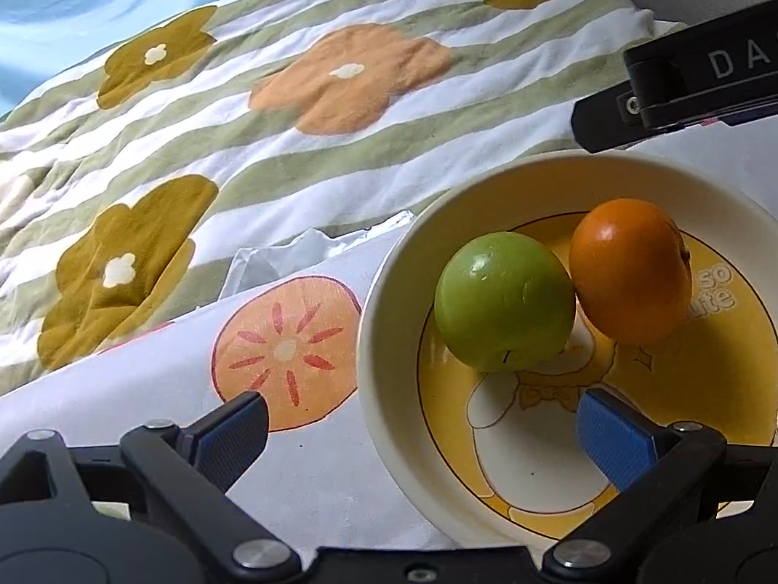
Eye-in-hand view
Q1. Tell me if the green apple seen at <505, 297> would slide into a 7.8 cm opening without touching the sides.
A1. Yes

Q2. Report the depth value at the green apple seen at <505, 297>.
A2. Roughly 19.8 cm

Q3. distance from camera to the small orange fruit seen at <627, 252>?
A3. Roughly 19.1 cm

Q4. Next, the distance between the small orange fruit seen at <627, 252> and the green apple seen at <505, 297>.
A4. Roughly 4.9 cm

